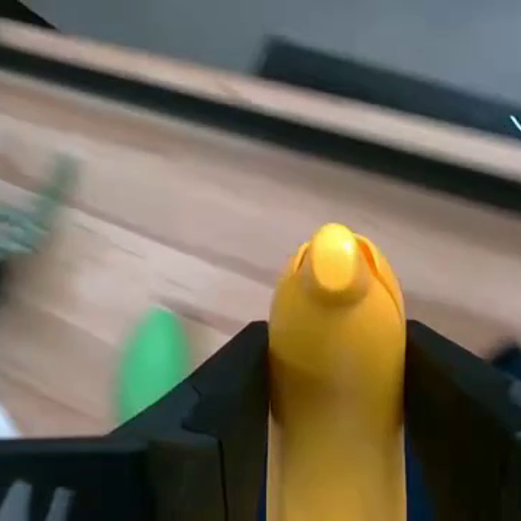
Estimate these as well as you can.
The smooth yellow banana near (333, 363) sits 2.2 cm from the gripper's fingertips.
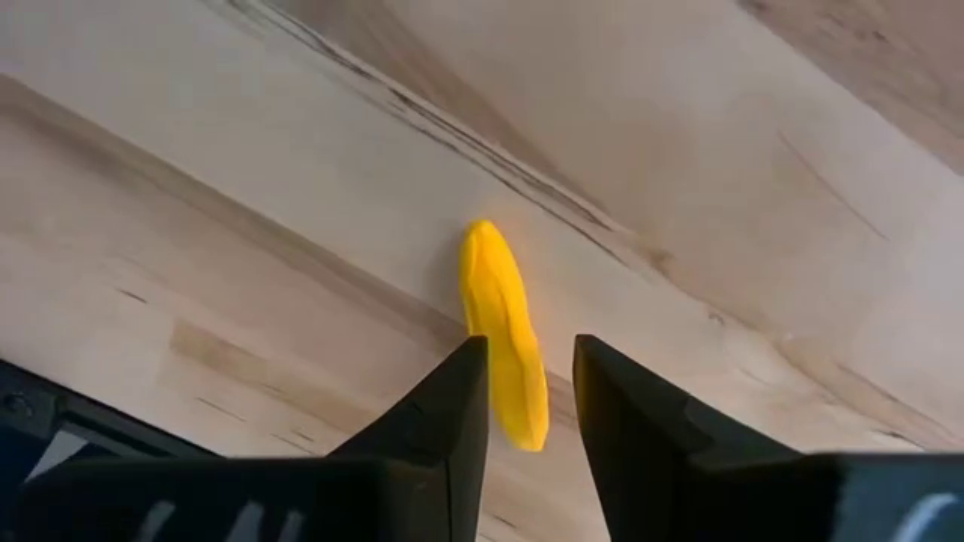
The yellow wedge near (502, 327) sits 1.2 cm from the gripper's fingertips.
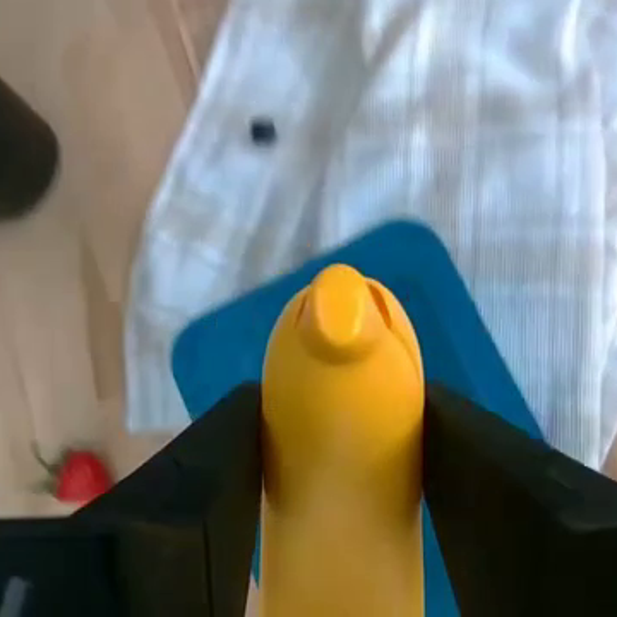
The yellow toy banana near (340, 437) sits 2.4 cm from the gripper's fingertips.
